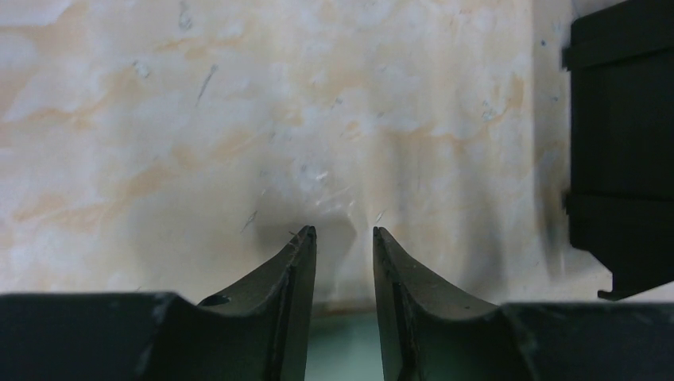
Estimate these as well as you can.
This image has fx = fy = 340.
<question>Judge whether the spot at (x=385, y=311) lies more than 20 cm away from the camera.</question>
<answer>No</answer>
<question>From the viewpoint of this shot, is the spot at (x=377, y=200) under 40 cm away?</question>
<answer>Yes</answer>
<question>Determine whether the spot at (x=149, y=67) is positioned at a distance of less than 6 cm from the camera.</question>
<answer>No</answer>
